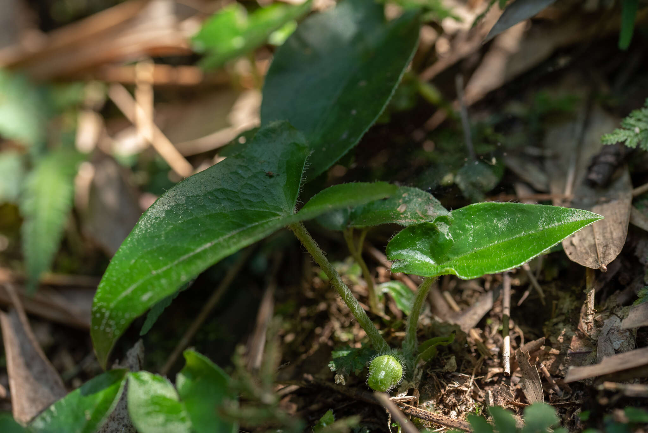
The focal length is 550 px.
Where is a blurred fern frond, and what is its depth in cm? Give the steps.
Location: (46, 210)
Edge pixels: (28, 291), (59, 150)
Apparent span = sqrt((59 - 28)^2 + (291 - 150)^2) = 144 px
Actual span ≈ 5.5 cm
Depth = focal length * actual span / apparent span = 550 * 5.5 / 144 = 21.0 cm
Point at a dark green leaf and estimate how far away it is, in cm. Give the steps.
Location: (212, 226)
Edge pixels: (93, 306), (306, 156)
Apparent span = sqrt((306 - 93)^2 + (306 - 156)^2) = 261 px
Actual span ≈ 5.3 cm
Depth = focal length * actual span / apparent span = 550 * 5.3 / 261 = 11.2 cm
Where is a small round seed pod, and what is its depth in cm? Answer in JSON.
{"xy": [385, 372], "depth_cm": 11.3}
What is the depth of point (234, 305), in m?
0.18
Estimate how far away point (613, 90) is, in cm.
17.3
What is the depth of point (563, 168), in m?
0.16
